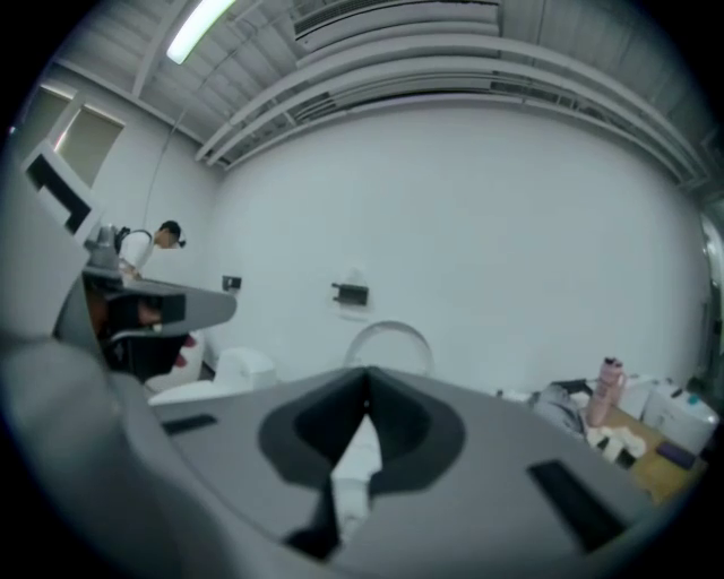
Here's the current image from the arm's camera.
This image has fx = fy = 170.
- So how far away from us is pixel (429, 371) in this picture?
1. 161.9 cm 2. 94.5 cm 3. 55.1 cm 4. 277.6 cm
- 3.
- Let me know the depth of pixel (384, 352).
1. 62.2 cm 2. 29.3 cm
- 1.
- From this vantage point, how far off is pixel (296, 304)?
1. 100.9 cm 2. 214.8 cm
- 1.
- For this image, determine the depth of pixel (309, 174).
1. 175.6 cm 2. 111.4 cm
- 2.
- Is pixel (277, 303) at a shallower depth than pixel (235, 218)?
1. Yes 2. No
- 1.
- Calculate the distance from pixel (384, 352) to pixel (309, 174).
1. 67.0 cm 2. 34.7 cm 3. 129.5 cm
- 3.
